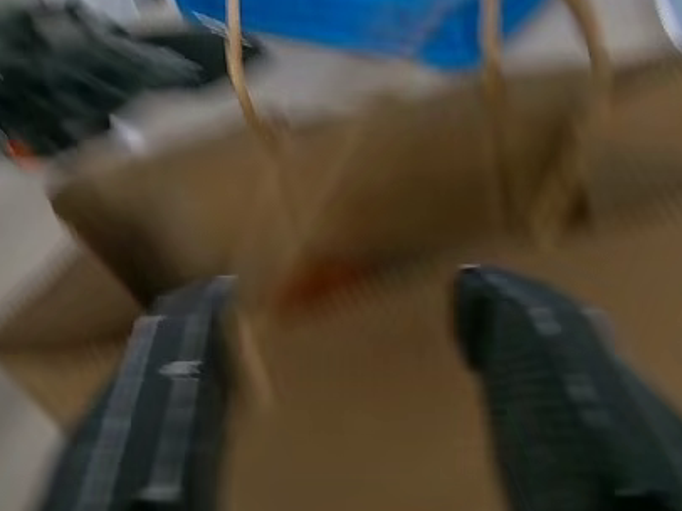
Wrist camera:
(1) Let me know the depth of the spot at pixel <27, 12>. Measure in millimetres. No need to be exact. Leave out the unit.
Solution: 219
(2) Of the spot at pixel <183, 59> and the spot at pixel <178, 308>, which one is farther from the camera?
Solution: spot at pixel <183, 59>
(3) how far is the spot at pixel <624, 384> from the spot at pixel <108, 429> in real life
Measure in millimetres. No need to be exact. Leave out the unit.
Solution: 53
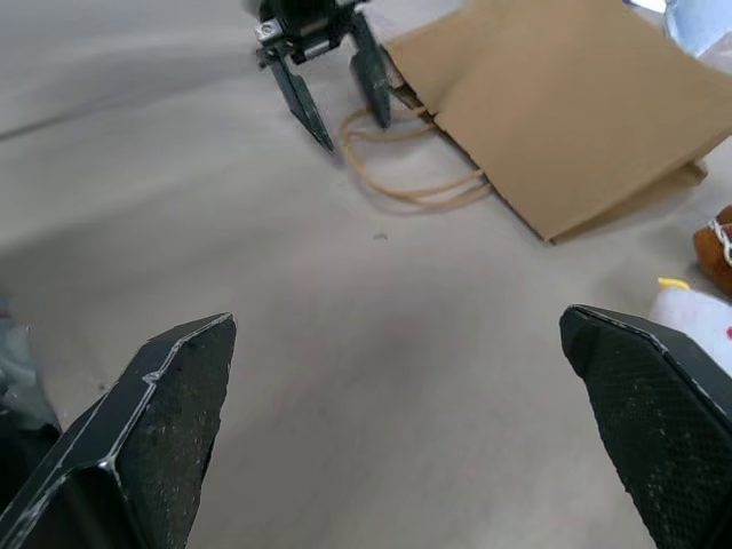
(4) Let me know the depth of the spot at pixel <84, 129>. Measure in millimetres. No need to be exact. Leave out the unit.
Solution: 287
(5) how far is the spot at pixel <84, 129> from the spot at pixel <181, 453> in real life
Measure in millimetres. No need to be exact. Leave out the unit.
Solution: 290
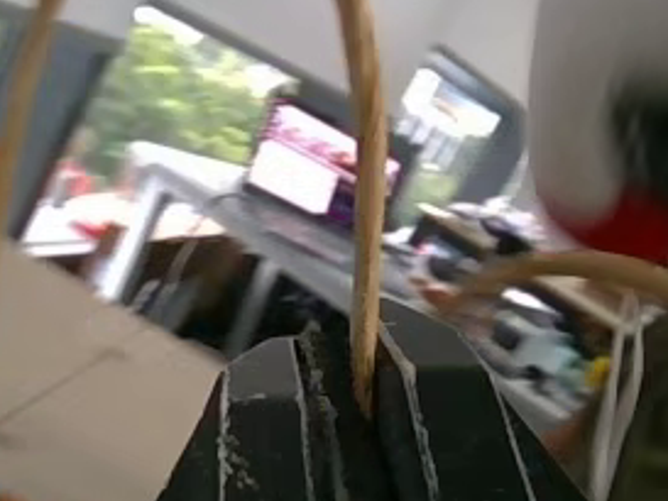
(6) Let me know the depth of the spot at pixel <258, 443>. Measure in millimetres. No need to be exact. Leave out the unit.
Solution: 68
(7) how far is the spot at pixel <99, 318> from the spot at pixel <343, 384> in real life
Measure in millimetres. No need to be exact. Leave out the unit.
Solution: 617
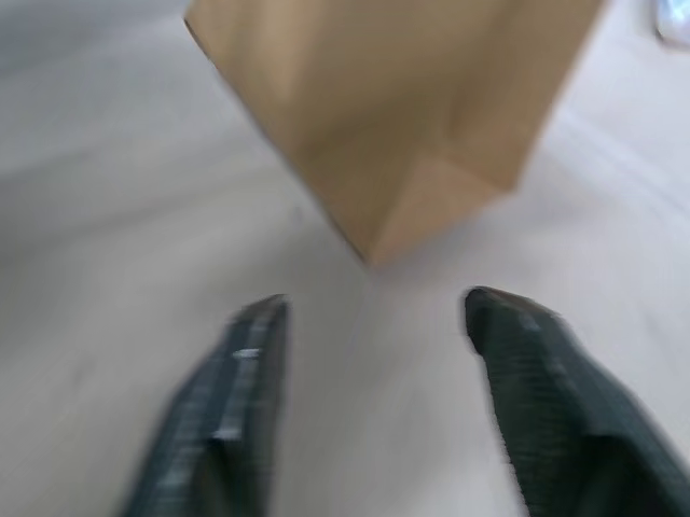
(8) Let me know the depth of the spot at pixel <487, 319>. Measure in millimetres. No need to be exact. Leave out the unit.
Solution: 92
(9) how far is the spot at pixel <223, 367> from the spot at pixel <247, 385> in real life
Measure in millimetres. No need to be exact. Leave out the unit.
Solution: 6
